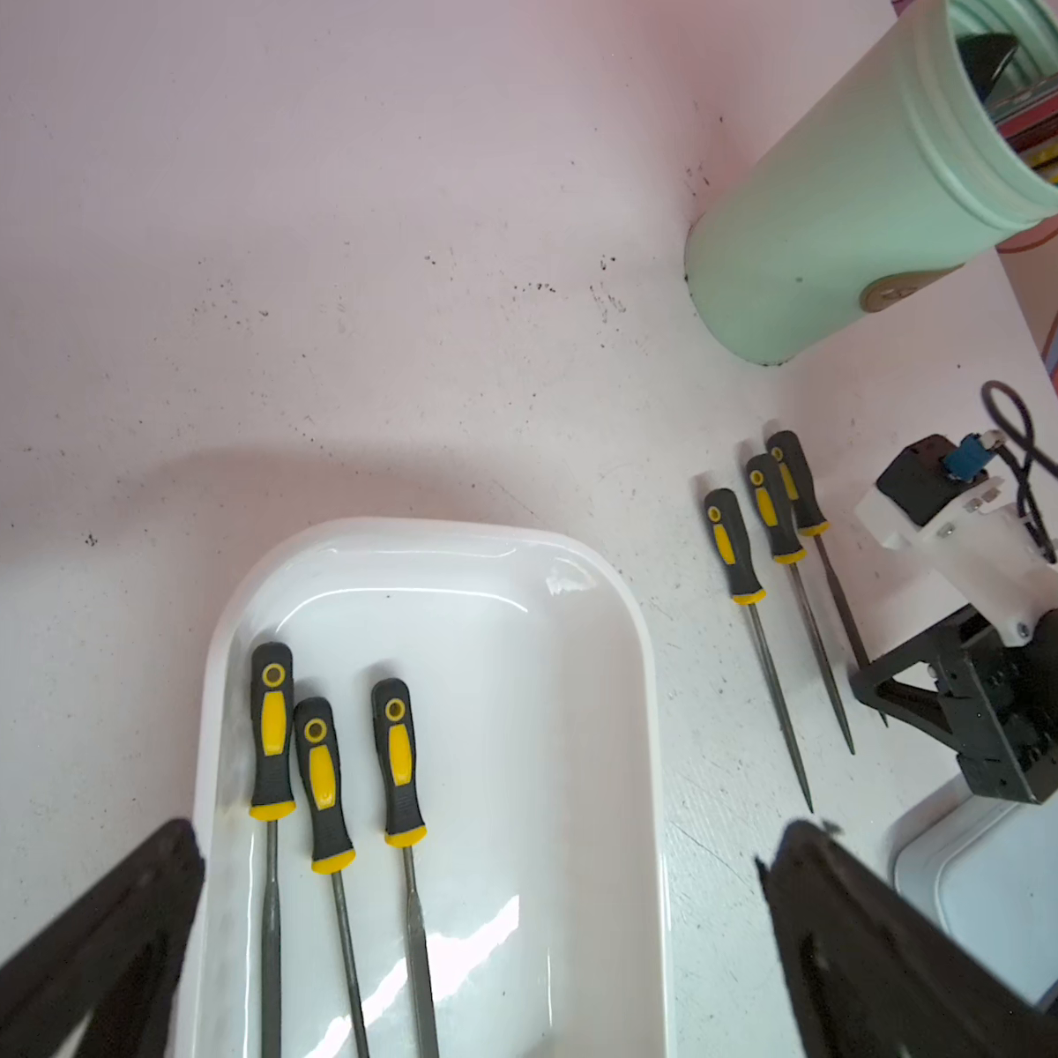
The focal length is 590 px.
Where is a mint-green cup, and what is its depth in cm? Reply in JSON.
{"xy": [895, 185], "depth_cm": 26.2}
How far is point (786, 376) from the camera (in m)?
0.390
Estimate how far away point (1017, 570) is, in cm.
27.2
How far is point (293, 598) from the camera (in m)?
0.250
